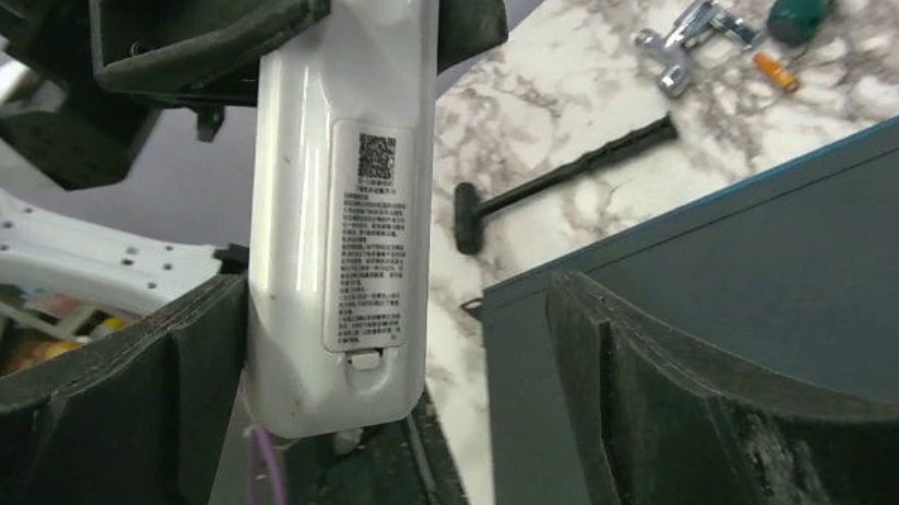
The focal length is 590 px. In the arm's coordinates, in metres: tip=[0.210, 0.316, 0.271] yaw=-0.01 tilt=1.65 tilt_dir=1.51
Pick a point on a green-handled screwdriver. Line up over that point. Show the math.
Green-handled screwdriver: at (809, 2)
Spot straight below the gripper: (397, 287)
Offset right in the picture: about 0.185 m
Offset up in the picture: about 0.298 m
Picture right, in the arm's axes = (cos(yaw), sin(yaw)) = (cos(-0.01), sin(-0.01)) = (1.000, -0.010)
Picture up, in the arm's axes = (-sin(yaw), cos(yaw)) = (0.010, 1.000)
Move = offset right * picture right + offset up * picture up = 0.185 * (1.000, -0.010) + 0.298 * (0.010, 1.000) = (0.188, 0.296) m
Target = tip + move = (0.210, 0.316) + (0.188, 0.296) = (0.398, 0.612) m
Distance to move = sqrt(0.188^2 + 0.296^2) = 0.351 m
Lined up before the move (within 0.02 m)? 0.351 >= 0.02, so no
